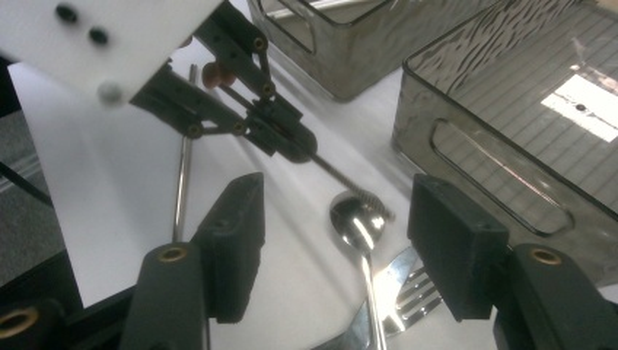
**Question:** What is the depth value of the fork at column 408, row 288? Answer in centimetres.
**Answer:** 19.2 cm.

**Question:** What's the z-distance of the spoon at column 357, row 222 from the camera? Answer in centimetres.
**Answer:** That's 21.6 cm.

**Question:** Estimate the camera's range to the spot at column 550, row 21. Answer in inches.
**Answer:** 11.5 in, roughly.

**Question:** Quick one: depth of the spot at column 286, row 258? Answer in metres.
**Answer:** Depth: 0.212 m.

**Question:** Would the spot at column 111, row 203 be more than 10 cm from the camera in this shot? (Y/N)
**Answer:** Y

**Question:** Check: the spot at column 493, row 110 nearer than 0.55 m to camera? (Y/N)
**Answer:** Y

